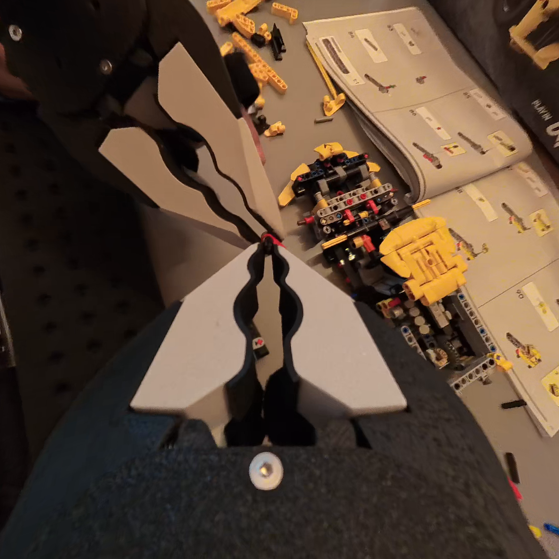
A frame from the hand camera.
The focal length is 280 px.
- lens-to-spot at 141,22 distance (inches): 4.7
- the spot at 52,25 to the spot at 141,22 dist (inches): 1.6
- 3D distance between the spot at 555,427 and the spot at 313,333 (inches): 13.5
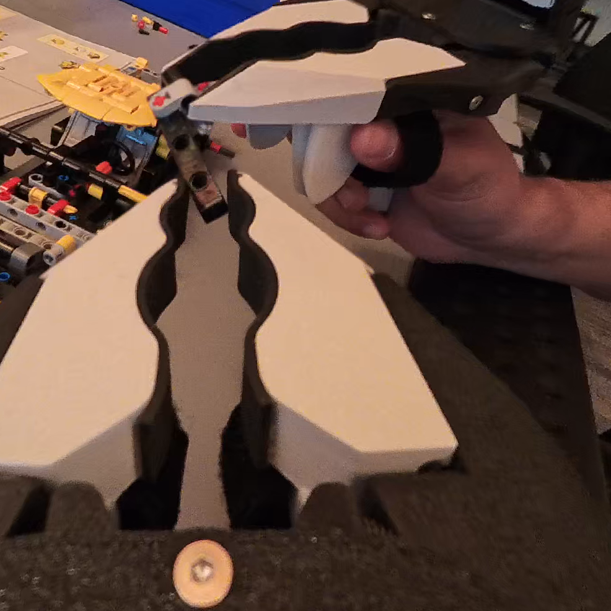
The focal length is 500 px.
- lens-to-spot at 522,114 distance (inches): 89.2
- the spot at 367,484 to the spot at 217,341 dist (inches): 7.2
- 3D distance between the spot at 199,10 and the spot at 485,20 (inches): 17.8
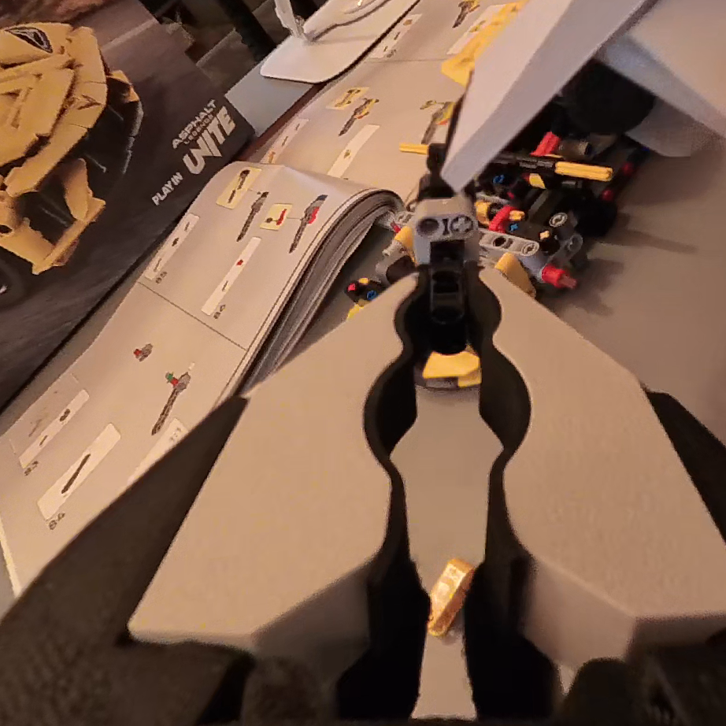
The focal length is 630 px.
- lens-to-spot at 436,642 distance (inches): 7.7
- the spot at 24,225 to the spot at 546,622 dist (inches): 18.7
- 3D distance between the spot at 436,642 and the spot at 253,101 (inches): 20.8
